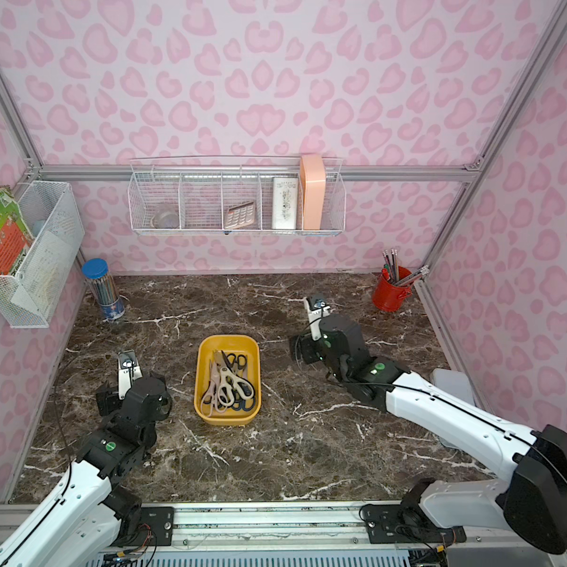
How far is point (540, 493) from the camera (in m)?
0.394
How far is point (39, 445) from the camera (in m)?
0.869
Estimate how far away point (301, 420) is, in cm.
90.3
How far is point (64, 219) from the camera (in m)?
0.964
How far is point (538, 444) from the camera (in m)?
0.442
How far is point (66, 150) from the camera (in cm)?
94.4
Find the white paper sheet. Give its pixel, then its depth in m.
(41, 282), 0.839 m
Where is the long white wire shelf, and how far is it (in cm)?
(199, 196), 102.1 cm
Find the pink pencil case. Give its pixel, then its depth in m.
(313, 166), 0.836 m
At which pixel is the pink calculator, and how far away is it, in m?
(240, 215), 0.960 m
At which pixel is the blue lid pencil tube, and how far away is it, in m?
(112, 306), 1.081 m
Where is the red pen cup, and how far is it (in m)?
(392, 295), 1.085 m
